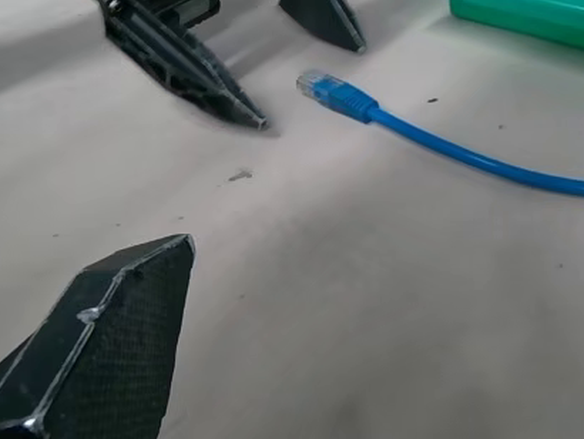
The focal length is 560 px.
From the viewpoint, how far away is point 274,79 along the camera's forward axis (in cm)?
24.4

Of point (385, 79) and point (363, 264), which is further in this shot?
point (385, 79)

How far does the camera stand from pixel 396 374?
13.6cm

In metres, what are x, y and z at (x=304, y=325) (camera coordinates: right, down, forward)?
(0.003, 0.028, 0.152)

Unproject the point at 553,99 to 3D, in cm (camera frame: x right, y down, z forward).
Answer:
(9.7, -4.4, 19.8)

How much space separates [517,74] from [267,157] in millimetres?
105

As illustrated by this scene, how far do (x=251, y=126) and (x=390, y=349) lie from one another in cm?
11.3

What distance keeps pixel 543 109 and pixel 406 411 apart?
125 millimetres

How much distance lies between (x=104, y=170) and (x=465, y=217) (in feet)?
0.439

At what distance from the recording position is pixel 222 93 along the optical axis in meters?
0.216

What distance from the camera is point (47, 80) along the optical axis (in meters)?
0.277

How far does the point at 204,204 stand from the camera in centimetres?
19.6

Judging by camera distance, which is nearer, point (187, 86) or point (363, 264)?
point (363, 264)

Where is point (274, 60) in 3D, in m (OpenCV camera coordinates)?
(-0.008, -0.073, 0.256)

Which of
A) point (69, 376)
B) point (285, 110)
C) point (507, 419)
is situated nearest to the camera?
point (69, 376)

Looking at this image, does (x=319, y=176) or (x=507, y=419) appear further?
(x=319, y=176)

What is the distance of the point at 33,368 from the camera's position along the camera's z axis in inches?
2.55

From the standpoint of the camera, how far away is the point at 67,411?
64mm

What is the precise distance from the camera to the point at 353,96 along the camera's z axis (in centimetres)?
21.7

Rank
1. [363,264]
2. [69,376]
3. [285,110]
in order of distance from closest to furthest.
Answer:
1. [69,376]
2. [363,264]
3. [285,110]

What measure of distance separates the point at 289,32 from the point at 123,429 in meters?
0.232

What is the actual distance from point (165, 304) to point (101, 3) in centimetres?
17.3

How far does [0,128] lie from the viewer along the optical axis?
0.254m
